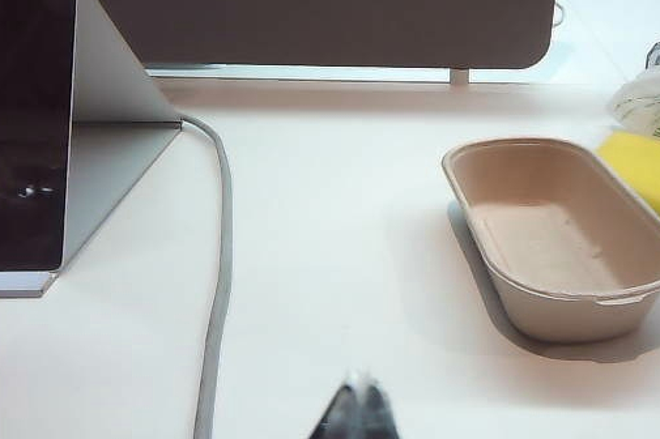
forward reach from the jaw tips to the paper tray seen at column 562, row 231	273 mm
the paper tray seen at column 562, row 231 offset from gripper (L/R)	110 mm right
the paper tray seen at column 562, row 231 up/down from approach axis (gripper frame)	177 mm down
